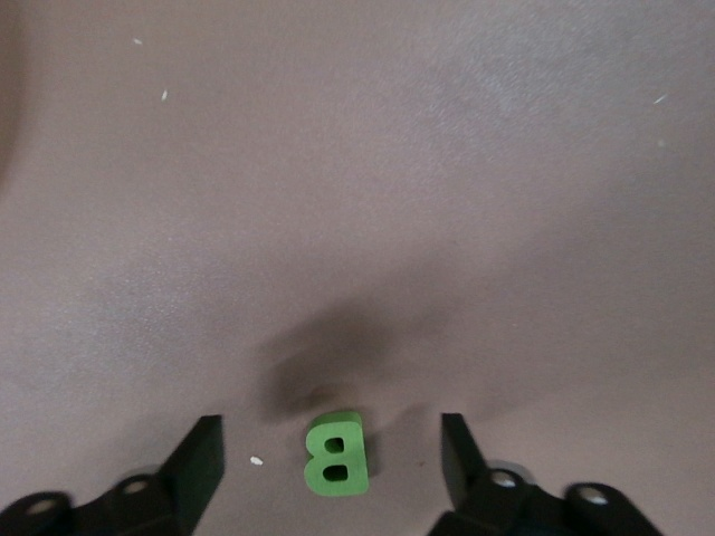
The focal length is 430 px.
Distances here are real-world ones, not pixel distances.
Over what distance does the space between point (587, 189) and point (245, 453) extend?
0.17 meters

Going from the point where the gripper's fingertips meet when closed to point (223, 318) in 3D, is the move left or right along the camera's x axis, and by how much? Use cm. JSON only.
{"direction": "left", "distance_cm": 4.2}

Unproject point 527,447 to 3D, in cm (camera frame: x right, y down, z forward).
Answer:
(6.7, 7.1, 17.2)

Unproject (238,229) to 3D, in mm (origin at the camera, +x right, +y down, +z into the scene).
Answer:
(-46, -15, 163)

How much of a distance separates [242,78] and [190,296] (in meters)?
0.08

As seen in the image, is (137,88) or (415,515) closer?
(137,88)

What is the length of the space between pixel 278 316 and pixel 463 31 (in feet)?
0.41

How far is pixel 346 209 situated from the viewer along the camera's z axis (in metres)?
0.16

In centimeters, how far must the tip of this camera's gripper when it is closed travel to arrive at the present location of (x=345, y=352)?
2.9

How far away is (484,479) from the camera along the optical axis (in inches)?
4.27

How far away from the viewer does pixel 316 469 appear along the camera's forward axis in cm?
16.7

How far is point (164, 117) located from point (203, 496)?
13.1 cm

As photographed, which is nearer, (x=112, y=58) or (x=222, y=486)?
(x=112, y=58)

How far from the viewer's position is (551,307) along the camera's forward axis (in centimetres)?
16.4

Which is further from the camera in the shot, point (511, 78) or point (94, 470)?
point (94, 470)

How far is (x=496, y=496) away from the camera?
0.10 metres

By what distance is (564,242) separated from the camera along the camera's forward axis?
0.526ft

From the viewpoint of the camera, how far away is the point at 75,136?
0.16 m

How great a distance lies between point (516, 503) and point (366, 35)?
0.15m

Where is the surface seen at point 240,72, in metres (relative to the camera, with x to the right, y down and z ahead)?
(-0.043, -0.071, 0.155)

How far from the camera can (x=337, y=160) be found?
15.8cm

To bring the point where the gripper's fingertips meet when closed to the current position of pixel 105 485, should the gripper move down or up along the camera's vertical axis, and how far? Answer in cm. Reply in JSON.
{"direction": "down", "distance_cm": 3.1}

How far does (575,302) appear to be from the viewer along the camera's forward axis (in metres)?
0.16

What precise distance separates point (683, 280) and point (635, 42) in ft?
0.29

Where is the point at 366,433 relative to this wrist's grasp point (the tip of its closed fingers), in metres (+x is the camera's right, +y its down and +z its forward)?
(0.014, 0.006, 0.010)
